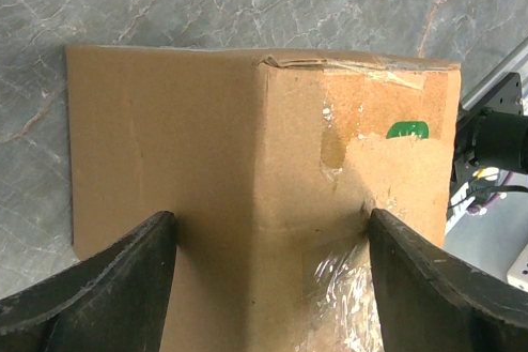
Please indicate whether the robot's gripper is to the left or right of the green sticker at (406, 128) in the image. Left.
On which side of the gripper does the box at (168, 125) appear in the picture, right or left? Left.
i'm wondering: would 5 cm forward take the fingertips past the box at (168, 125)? Yes.
